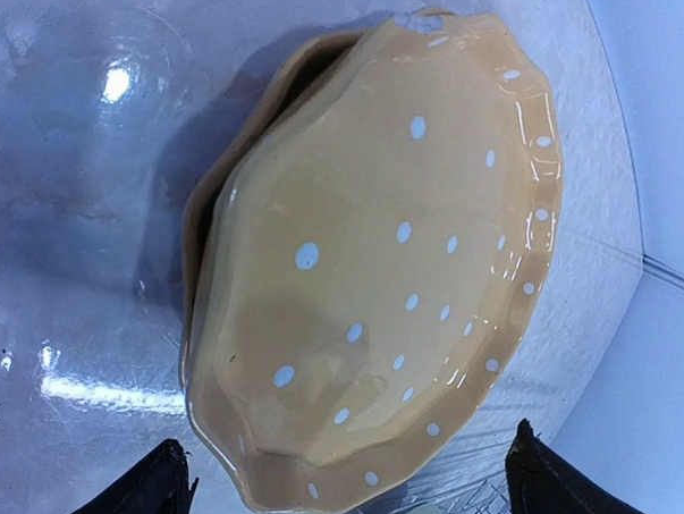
How far off is the spot at pixel (201, 28) from whoever took this picture?
Answer: 9.5 centimetres
How far back from the spot at pixel (89, 246) is the spot at pixel (574, 131) along the optical axis?
Answer: 14.7 centimetres
What's the z-distance of the spot at pixel (224, 142) from the camera?
Answer: 11.2 centimetres
Is the spot at pixel (14, 89) or is the spot at pixel (570, 119) the farther one from the camera?
Answer: The spot at pixel (570, 119)
